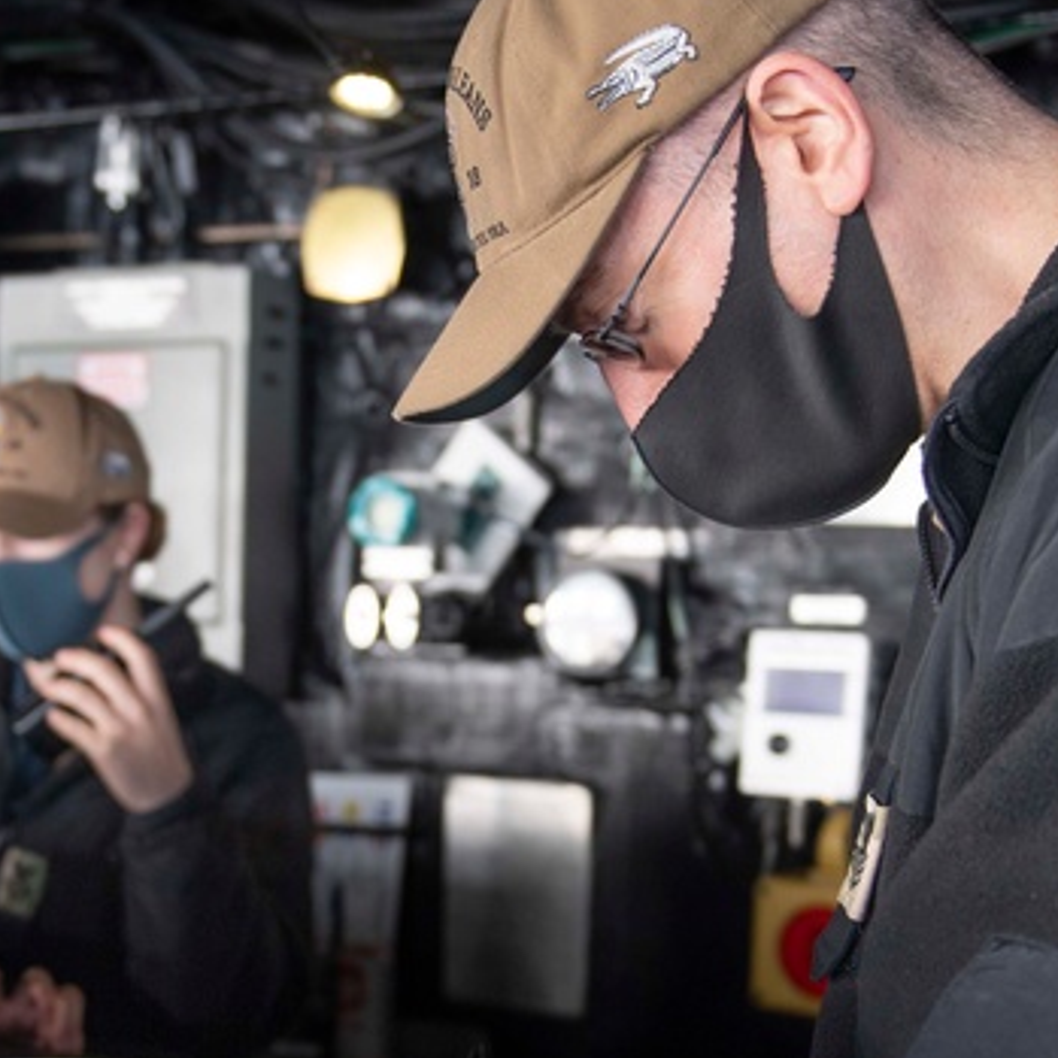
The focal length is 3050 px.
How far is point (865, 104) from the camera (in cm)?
115.2
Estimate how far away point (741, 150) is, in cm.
116.4
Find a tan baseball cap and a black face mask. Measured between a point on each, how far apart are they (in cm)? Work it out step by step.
Tan baseball cap: at (604, 86), depth ≈ 115.1 cm
Black face mask: at (786, 386), depth ≈ 119.9 cm
Offset in the image plane ≈ 13.2 cm
Depth offset = 119.9 − 115.1 = 4.8 cm
Straight-line distance = √(offset in the image plane² + depth offset²) = √(13.2² + 4.8²) = 14.0 cm
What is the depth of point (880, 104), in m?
1.154
